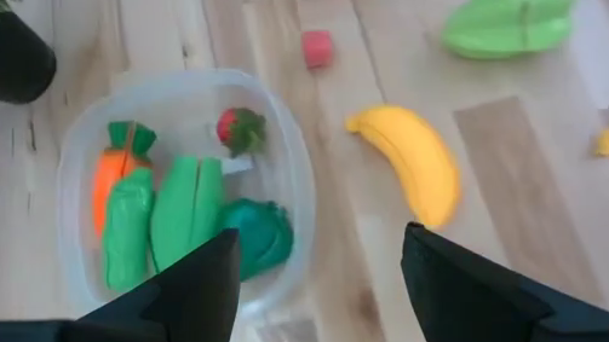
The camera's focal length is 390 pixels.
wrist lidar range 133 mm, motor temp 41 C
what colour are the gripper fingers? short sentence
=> The gripper fingers are black.
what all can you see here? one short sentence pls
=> A clear plastic tub of toy vegetables and a strawberry, a toy banana, a small red block, some green items and the black gripper fingers on a wood-look surface.
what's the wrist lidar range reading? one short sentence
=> The wrist lidar range reads 133 mm.
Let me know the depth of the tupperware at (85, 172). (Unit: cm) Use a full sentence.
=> The tupperware at (85, 172) sits 27.3 centimetres from the camera.
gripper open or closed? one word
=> Open
